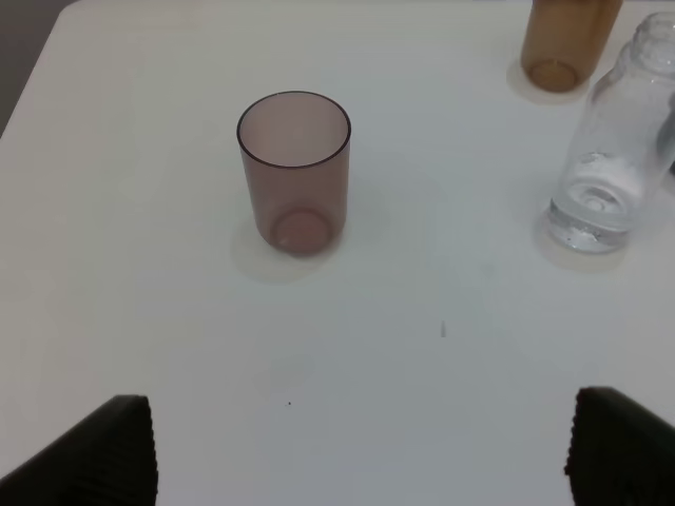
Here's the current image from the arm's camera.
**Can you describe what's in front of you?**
I'm looking down at a pale, mostly empty surface with a few see-through containers on it. A tinted cup stands near the upper middle, while a clear bottle and part of a brown container are towards the upper right. Dark parts of my gripper show in the bottom corners.

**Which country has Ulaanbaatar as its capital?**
Ulaanbaatar is the capital of Mongolia.

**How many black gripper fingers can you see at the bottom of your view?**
I can see two black gripper fingers, one in each lower corner.

**The white table at (127,263) to the pinkish-brown cup at (294,175), how far? [metres] Return JSON.**
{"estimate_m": 0.152}

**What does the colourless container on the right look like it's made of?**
Clear glass or plastic

